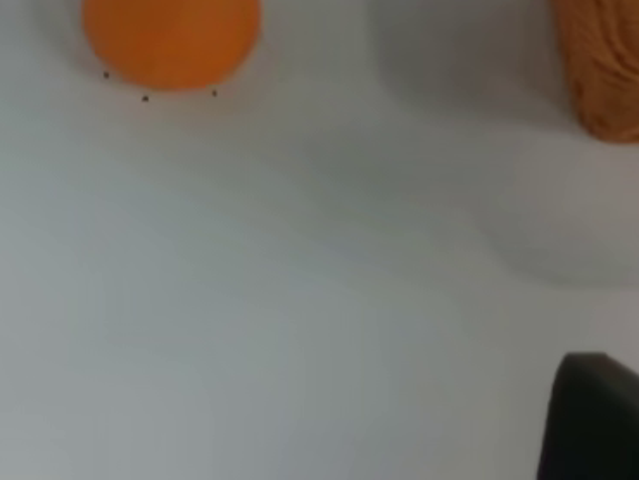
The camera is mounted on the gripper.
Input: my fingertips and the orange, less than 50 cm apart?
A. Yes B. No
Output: A.
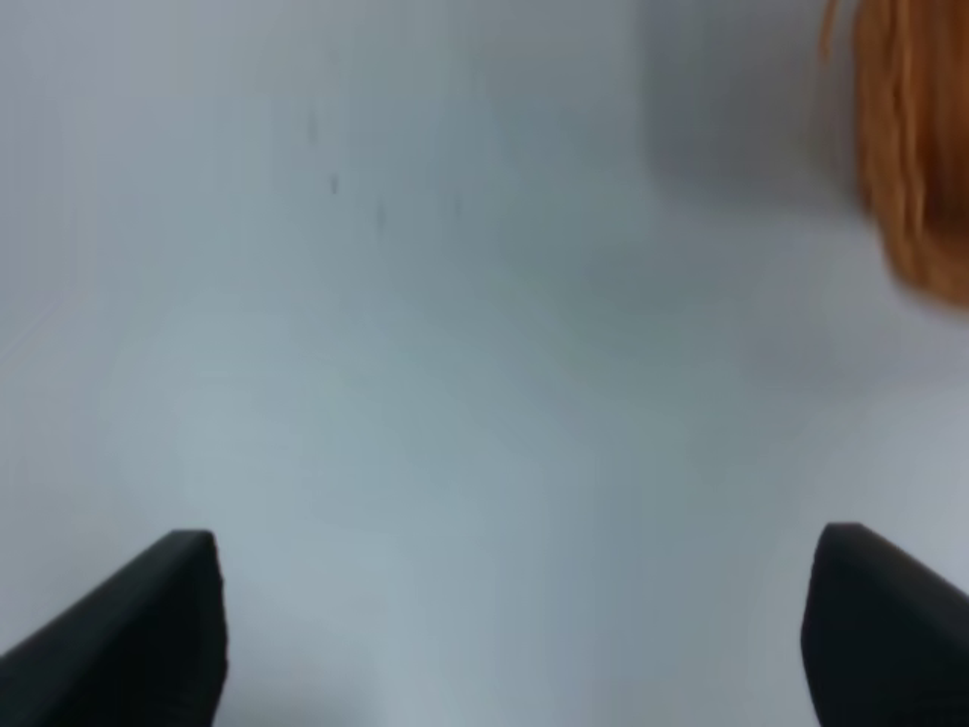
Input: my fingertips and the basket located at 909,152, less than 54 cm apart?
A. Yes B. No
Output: A.
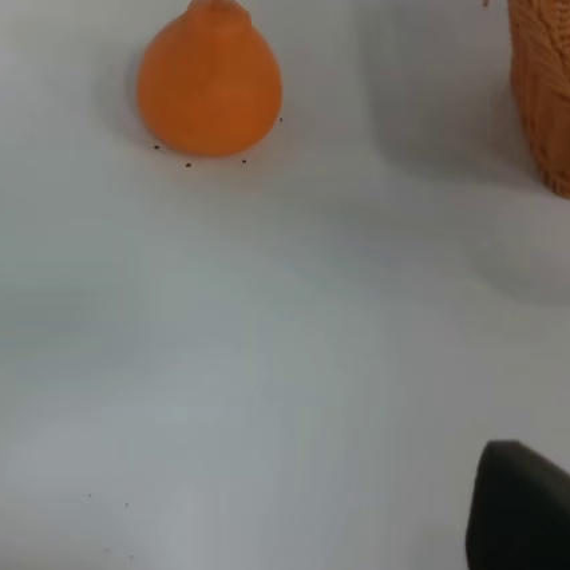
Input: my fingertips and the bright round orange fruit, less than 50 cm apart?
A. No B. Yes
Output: B.
